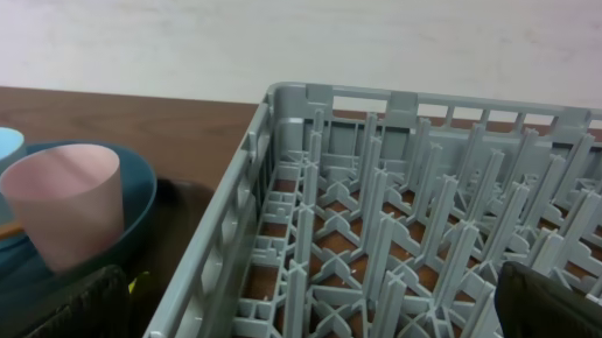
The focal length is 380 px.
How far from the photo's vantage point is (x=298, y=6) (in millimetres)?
528

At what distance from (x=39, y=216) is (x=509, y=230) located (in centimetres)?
34.0

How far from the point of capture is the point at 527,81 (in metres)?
0.56

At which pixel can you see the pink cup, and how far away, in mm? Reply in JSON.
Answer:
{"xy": [65, 212], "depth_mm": 247}

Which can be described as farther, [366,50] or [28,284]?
[366,50]

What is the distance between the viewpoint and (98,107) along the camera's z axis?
0.57 meters

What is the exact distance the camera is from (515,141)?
0.38m

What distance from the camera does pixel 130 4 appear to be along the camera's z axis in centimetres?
54.2

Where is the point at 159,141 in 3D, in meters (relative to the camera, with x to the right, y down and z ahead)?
(-0.185, -0.036, 0.494)

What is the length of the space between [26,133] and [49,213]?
0.33m

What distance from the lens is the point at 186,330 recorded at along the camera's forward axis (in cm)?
19.1

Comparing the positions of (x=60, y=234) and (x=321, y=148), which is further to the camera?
(x=321, y=148)

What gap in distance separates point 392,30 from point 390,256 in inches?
13.93

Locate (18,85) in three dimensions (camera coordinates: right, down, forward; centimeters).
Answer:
(-47.1, -13.9, 62.3)

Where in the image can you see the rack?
(400,243)

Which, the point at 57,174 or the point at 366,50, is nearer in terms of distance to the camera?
the point at 57,174

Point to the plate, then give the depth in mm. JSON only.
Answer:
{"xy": [145, 188], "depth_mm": 337}

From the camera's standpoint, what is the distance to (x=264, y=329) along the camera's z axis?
258 millimetres

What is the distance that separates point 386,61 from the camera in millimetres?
560

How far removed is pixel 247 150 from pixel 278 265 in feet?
0.31
